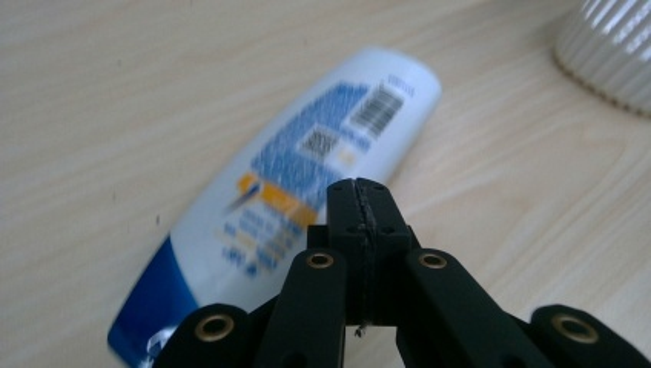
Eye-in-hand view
So how much further back is the surface at (x=208, y=101) than the surface at (x=550, y=269), then?
A) 2.2 centimetres
B) 1.3 centimetres
C) 6.3 centimetres
D) 3.7 centimetres
Answer: D
For the surface at (x=238, y=97) and the surface at (x=551, y=229), whose distance to the camera is larger?
A) the surface at (x=238, y=97)
B) the surface at (x=551, y=229)
Answer: A
Looking at this photo, what's the depth of the surface at (x=86, y=174)?
A) 24.9 centimetres
B) 16.4 centimetres
Answer: B
If I'm looking through this camera, how far away is the surface at (x=613, y=187)?
A) 11.1 centimetres
B) 17.4 centimetres
Answer: B
